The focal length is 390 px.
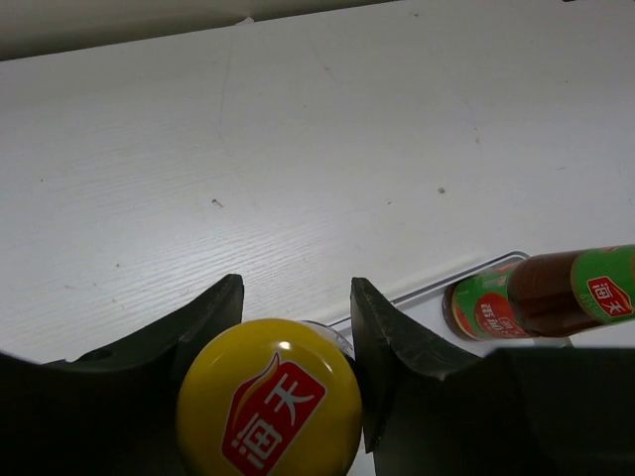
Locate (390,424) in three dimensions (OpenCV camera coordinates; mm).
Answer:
(15, 35, 73)

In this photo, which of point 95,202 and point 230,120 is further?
point 230,120

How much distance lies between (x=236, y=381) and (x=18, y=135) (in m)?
0.334

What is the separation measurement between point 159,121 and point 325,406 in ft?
1.041

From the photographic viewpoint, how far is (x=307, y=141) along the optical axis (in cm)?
35.3

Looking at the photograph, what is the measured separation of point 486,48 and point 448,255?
25.0 cm

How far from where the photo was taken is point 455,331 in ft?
1.044

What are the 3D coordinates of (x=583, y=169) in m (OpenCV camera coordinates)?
(0.289, -0.077, 0.406)

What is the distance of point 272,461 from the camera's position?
0.072 meters

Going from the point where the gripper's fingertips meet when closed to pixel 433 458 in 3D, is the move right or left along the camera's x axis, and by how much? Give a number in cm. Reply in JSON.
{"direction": "right", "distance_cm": 2.4}

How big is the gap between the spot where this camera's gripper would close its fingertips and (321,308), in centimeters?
16.9

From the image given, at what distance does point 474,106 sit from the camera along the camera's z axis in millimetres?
401

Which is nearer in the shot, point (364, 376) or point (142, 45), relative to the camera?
point (364, 376)

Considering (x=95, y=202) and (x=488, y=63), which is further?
(x=488, y=63)

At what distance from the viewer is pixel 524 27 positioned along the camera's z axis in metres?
0.447

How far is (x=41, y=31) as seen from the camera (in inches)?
12.79

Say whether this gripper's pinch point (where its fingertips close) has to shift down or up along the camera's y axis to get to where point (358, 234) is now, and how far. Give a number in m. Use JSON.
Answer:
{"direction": "up", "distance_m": 0.023}

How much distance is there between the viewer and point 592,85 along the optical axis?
0.442 m

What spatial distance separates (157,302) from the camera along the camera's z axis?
0.292 m

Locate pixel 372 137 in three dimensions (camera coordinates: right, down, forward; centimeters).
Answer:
(5.9, -9.9, 36.7)

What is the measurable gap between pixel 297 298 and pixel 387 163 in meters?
0.153

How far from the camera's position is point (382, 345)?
8.3 cm

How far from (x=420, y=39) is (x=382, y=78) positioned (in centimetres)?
7.3

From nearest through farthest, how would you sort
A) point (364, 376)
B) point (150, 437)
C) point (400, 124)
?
point (150, 437)
point (364, 376)
point (400, 124)

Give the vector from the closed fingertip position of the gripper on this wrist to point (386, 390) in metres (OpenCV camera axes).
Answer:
(0.020, 0.012, -0.074)

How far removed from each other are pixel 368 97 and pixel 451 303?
210 millimetres

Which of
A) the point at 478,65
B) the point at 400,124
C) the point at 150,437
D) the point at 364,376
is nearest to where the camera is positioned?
the point at 150,437
